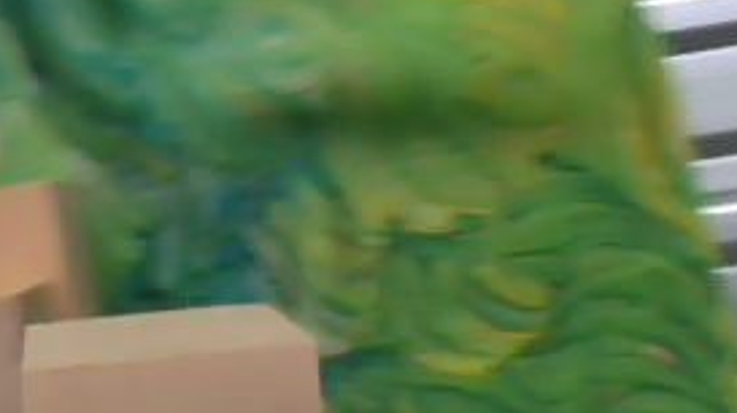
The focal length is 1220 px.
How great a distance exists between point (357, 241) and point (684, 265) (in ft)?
0.387

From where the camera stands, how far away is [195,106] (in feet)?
1.414

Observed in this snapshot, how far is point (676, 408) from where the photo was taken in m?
0.467

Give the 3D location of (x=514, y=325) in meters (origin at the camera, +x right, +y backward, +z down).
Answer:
(0.052, -0.462, 0.043)

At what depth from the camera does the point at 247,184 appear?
44.3 centimetres

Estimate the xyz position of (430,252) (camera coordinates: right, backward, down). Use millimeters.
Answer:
(22, -459, 17)

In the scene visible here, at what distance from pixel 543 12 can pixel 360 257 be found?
0.113 metres

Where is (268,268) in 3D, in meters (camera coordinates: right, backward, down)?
(-0.037, -0.450, 0.023)

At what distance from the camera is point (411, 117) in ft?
1.477

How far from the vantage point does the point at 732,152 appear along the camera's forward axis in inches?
18.55

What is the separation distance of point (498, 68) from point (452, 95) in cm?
1.9

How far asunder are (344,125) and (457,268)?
67mm

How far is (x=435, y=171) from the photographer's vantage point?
45.7 cm

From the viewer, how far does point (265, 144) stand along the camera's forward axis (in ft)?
1.444

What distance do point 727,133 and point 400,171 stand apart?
0.120 meters

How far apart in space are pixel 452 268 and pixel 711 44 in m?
0.127

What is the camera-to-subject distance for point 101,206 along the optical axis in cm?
44.6

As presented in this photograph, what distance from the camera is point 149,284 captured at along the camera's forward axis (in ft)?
1.471
